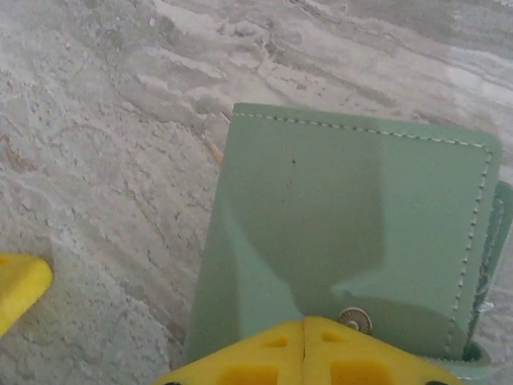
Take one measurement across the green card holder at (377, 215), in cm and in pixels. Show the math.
Actual size ~ 7.8 cm
Edge pixels: (209, 228), (497, 267)
Size in the image = sqrt((497 - 209)**2 + (267 - 228)**2) = 291 px
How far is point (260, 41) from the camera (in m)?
0.125
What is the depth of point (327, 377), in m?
0.066
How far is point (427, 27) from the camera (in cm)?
11.1
